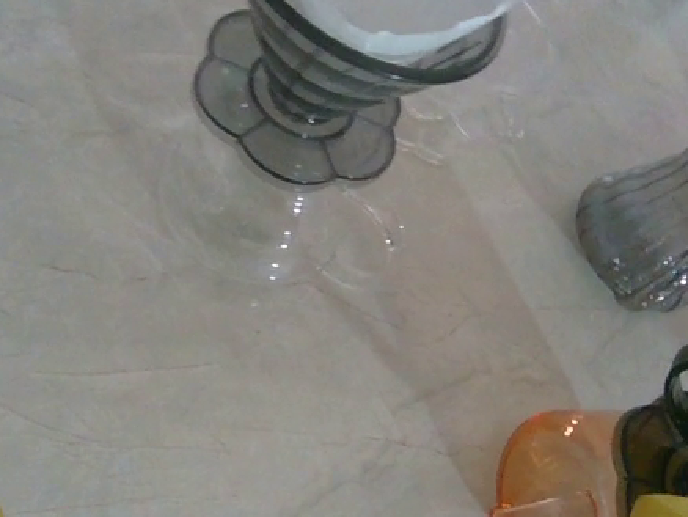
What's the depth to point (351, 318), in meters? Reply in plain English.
Its depth is about 0.35m.
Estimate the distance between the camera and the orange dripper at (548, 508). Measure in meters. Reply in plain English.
That's 0.27m.
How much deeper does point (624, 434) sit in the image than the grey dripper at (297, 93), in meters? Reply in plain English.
Something like 0.04m.
